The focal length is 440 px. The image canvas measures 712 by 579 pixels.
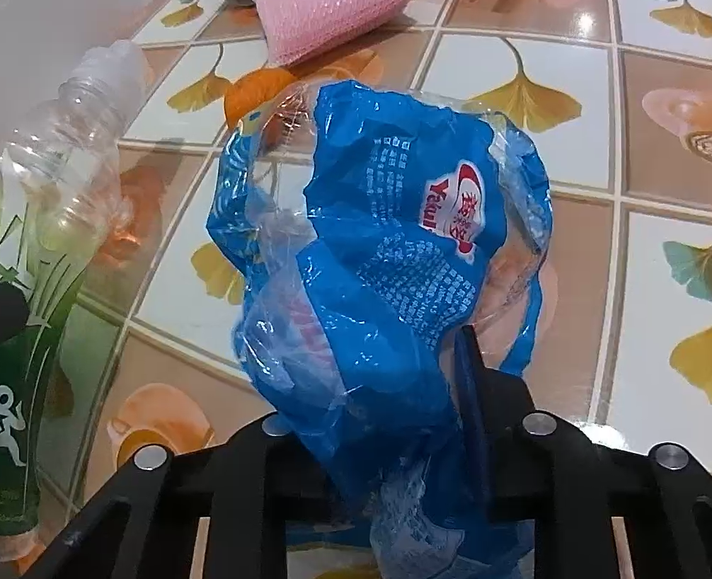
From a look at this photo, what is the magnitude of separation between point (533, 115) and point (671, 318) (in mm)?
102

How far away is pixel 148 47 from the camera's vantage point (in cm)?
29.4

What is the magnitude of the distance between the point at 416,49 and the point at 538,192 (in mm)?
127

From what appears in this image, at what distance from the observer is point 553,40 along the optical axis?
0.18 meters

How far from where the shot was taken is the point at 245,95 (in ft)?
0.59

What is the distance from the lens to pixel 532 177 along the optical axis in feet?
0.39

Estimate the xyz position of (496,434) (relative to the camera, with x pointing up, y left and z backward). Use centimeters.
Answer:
(-2.8, -2.5, -7.5)

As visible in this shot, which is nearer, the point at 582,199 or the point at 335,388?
the point at 335,388

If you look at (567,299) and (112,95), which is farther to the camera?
(112,95)

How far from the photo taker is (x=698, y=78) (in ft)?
0.47

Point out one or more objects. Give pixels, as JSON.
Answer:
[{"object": "blue bag", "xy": [396, 225]}]

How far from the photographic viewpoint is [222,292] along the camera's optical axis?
0.17 meters

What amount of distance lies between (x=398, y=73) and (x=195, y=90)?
0.13 metres

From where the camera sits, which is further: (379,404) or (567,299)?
(567,299)

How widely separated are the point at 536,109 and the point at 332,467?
164mm

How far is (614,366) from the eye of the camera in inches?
4.67

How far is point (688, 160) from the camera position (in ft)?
0.44

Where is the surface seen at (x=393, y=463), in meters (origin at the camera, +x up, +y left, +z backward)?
(-0.035, -0.007, -0.082)
